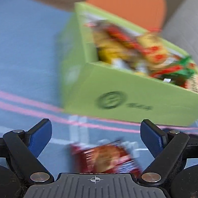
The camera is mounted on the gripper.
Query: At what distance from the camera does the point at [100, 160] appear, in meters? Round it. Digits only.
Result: 0.20
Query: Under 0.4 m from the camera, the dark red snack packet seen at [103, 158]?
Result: yes
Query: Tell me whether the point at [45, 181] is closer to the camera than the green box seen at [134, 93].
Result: yes
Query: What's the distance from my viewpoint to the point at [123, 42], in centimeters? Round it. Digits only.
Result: 26
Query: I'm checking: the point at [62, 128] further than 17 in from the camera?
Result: no
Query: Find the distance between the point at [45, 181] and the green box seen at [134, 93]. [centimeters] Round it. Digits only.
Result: 19
